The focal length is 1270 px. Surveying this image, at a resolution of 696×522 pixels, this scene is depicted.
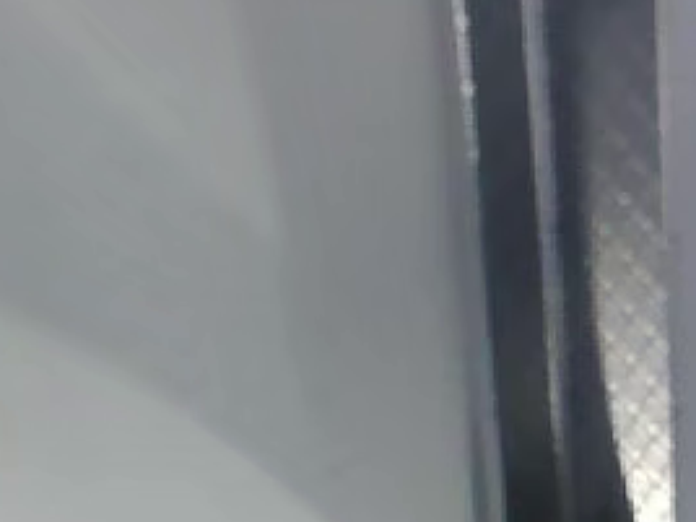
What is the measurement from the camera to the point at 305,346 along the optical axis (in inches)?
4.17

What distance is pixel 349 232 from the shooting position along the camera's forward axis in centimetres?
10.2

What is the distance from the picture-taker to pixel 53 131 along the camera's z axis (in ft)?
0.325

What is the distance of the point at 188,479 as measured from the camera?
109 mm

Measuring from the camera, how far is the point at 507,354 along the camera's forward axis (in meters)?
0.104

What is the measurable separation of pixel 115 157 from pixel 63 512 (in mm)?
31

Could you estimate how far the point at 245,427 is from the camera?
108 mm

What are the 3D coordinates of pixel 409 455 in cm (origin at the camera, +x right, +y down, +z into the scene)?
(0.5, 1.7, 10.9)

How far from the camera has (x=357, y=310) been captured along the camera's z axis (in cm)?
10.4

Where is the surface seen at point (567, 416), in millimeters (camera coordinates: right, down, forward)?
(18, 13, 105)

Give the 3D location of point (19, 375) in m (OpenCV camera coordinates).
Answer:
(-0.026, 0.009, 0.106)

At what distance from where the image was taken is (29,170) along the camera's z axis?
100mm

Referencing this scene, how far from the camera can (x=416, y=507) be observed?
4.36 inches

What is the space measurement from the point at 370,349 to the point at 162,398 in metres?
0.017
